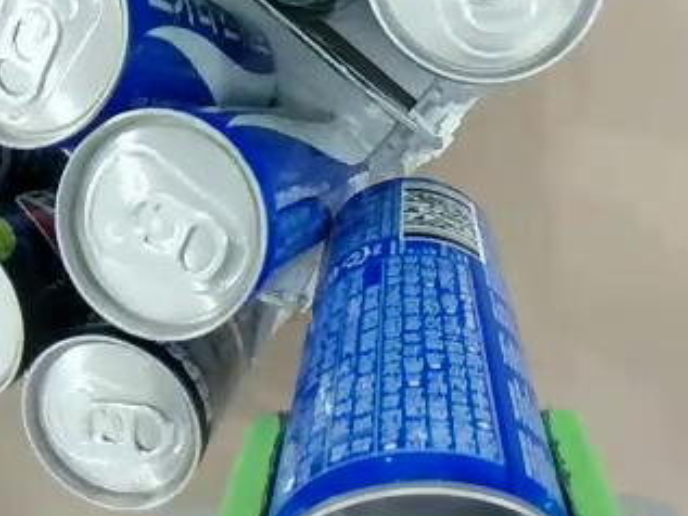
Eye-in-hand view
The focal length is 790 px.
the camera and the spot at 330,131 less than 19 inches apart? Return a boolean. true
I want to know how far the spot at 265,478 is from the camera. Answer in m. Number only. 0.122
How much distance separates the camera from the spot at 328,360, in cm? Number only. 13.9
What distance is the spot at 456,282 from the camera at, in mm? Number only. 156
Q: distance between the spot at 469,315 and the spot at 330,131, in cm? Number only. 16.9
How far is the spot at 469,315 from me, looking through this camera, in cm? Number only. 14.5
